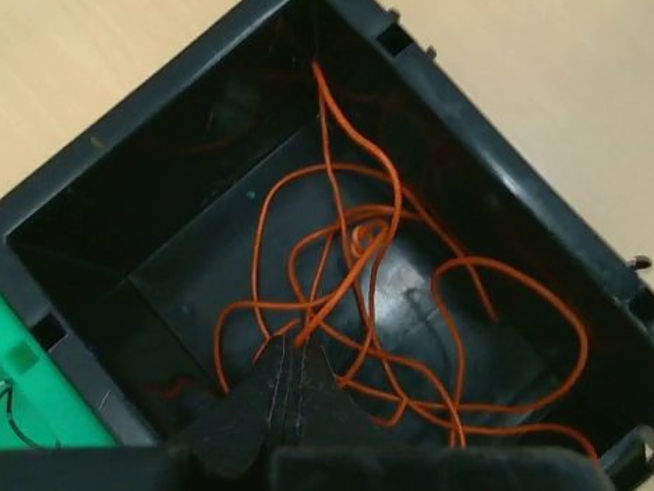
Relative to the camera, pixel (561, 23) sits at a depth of 0.22 m.
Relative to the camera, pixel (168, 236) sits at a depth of 0.20 m.
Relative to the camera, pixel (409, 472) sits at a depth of 0.03 m.
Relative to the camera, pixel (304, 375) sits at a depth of 0.11 m.
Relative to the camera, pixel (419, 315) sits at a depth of 0.20 m.
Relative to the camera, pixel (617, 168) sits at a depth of 0.21 m.
